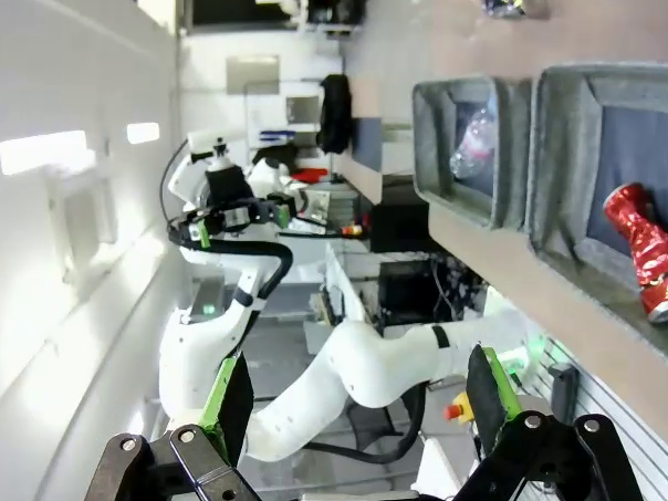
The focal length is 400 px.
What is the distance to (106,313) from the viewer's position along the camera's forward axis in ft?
9.067

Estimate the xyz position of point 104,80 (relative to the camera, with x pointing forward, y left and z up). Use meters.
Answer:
(2.809, 1.935, 1.442)

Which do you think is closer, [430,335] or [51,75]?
[430,335]

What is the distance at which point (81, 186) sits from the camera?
248.4 centimetres

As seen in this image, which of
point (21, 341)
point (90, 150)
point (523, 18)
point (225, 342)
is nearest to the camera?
point (523, 18)

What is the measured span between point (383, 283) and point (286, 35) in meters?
4.036

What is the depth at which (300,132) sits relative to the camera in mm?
5416

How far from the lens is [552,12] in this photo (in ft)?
1.344

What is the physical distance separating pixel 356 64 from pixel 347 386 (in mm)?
4298

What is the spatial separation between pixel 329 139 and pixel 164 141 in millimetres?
3306

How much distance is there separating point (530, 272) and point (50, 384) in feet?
7.977

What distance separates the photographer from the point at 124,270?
3235 millimetres

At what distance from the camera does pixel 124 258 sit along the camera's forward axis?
3.250 metres

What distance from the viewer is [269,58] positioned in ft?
16.692

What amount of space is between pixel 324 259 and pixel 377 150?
45.20 inches

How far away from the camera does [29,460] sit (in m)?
1.437

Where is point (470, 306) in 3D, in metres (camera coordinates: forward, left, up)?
(2.583, -0.916, -0.377)

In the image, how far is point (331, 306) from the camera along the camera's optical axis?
270.0 cm

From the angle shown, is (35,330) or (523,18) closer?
(523,18)

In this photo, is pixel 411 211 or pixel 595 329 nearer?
pixel 595 329

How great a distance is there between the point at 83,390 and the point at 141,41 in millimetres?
3523

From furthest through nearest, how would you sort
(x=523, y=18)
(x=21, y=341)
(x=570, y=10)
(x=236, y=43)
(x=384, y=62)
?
(x=236, y=43) → (x=384, y=62) → (x=21, y=341) → (x=523, y=18) → (x=570, y=10)

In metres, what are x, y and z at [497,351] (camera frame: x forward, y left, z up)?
(0.758, -0.332, -0.204)
